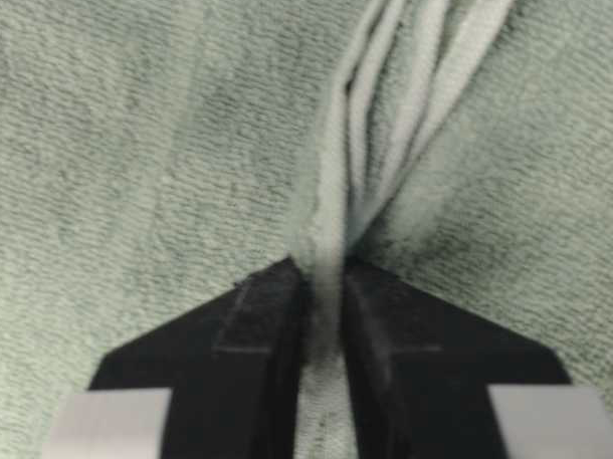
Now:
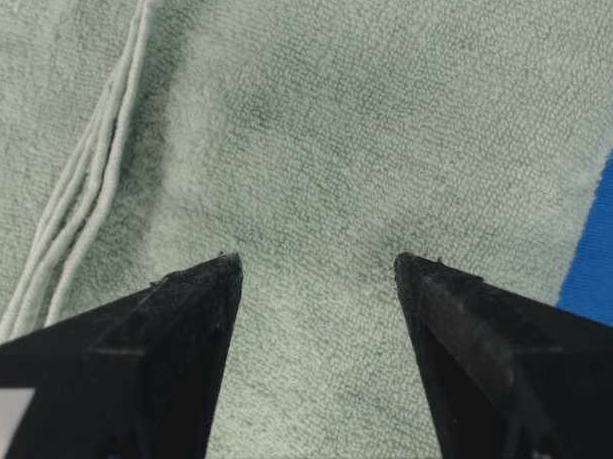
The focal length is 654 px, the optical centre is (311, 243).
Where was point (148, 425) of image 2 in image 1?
on the gripper
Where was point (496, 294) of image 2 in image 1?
on the gripper
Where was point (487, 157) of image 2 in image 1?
out of view
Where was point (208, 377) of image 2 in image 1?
on the gripper
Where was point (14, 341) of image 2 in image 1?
on the gripper
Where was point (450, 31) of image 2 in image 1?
out of view
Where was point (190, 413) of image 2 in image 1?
on the gripper
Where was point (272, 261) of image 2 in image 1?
hidden
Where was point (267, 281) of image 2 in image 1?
hidden
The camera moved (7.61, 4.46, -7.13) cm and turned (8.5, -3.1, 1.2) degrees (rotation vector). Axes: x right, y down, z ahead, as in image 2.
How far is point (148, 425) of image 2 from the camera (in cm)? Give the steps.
In image 1: it moves with the camera, so can't triangulate
Depth ≈ 9.1 cm
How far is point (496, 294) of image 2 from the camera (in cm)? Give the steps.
In image 1: it moves with the camera, so can't triangulate
Depth ≈ 11.4 cm
